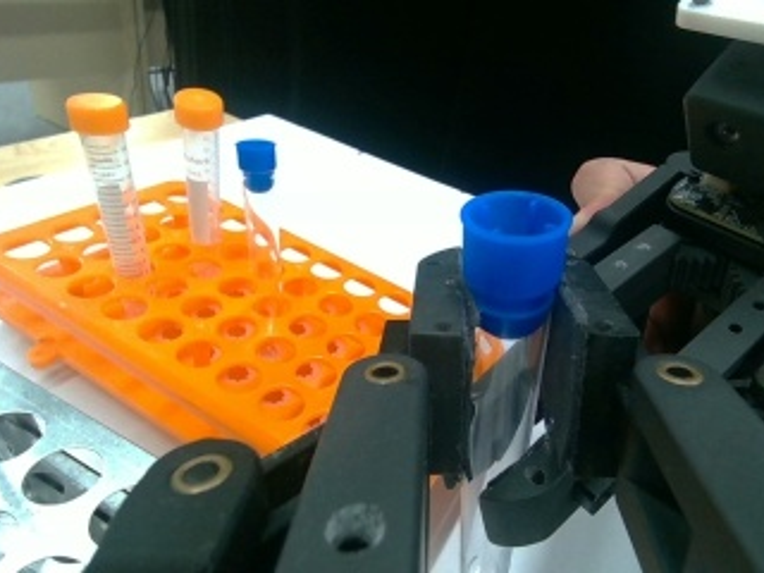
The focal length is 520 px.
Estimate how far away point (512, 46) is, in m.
1.015
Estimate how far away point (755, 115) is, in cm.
11.7
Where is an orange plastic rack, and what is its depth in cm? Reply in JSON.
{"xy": [220, 347], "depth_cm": 22.7}
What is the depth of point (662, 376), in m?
0.072
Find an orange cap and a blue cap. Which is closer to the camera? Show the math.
Orange cap: pixel (199, 106), depth ≈ 23.5 cm
Blue cap: pixel (519, 220), depth ≈ 9.3 cm
Compare the depths: 9.3 < 23.5
Closer: blue cap
